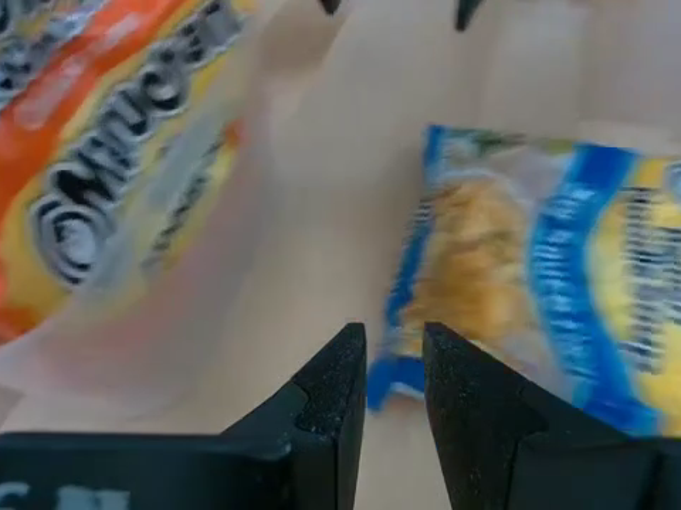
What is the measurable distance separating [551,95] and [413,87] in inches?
2.82

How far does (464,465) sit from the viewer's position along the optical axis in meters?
0.08

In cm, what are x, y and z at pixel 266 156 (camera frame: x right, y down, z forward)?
(-3.7, -4.9, 22.9)

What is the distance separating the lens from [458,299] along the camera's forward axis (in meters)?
0.15

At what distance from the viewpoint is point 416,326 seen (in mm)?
143

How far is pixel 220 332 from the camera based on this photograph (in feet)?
0.59

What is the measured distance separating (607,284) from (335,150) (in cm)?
13.7

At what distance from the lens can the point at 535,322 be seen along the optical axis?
0.13 meters

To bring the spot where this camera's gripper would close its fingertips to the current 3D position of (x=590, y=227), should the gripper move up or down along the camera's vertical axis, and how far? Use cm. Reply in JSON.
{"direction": "up", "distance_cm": 3.0}

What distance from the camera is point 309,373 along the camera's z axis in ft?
0.25

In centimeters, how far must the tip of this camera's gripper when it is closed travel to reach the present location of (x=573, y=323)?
6.0

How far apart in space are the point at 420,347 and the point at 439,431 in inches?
1.80

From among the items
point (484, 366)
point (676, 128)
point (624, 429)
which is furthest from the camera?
point (676, 128)

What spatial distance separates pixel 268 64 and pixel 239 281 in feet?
0.48

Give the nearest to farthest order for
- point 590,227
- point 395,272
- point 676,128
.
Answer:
point 590,227, point 395,272, point 676,128

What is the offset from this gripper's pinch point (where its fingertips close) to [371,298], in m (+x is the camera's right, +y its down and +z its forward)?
(0.000, -0.003, 0.073)

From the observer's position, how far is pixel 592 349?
4.99 inches

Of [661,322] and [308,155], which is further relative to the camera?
[308,155]

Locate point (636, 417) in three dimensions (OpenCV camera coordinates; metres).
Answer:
(0.079, 0.044, 0.120)

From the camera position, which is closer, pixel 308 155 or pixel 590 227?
pixel 590 227

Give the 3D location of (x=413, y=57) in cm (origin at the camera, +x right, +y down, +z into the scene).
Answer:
(4.2, -11.4, 26.3)

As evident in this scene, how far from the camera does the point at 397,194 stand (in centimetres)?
20.9

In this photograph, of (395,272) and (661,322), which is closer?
(661,322)

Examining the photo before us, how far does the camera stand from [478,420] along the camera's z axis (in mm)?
69

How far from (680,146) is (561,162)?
0.09m

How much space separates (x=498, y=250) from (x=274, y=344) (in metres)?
0.09

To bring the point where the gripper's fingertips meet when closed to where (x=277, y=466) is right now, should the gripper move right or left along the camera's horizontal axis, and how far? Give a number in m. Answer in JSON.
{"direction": "left", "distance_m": 0.017}
